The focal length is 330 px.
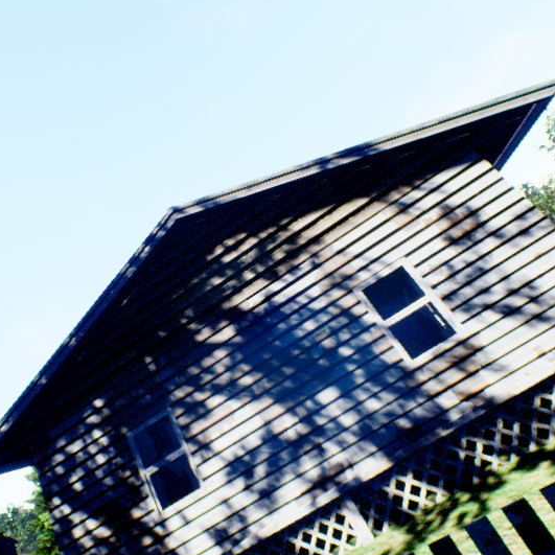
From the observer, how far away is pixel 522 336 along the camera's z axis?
5283mm

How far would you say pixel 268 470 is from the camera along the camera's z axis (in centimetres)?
539

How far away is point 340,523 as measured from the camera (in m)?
6.13

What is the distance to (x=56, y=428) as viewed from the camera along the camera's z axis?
6339 mm

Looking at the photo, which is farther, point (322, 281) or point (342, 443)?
point (322, 281)

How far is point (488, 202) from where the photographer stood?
597 cm

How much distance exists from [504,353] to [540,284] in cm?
122

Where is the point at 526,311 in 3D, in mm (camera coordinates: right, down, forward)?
(3779, 544, 5369)

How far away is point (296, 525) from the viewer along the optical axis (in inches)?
203

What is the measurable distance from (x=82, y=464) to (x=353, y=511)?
198 inches

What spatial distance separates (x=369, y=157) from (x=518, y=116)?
265 cm

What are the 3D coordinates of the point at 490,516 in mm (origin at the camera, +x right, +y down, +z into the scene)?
(2467, 2793, 3922)

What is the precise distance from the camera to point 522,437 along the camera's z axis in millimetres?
4983

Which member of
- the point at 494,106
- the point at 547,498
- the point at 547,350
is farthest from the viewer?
the point at 494,106

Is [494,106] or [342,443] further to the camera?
[494,106]

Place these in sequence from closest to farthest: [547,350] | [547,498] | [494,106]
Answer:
1. [547,498]
2. [547,350]
3. [494,106]

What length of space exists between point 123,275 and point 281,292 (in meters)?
3.12

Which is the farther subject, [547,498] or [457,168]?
[457,168]

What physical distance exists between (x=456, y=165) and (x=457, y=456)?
522 centimetres

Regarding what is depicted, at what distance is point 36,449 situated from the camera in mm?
6295

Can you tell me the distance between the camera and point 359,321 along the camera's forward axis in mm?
5807

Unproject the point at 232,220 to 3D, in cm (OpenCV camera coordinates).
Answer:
(-94, -116, 688)

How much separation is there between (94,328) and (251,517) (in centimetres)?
459
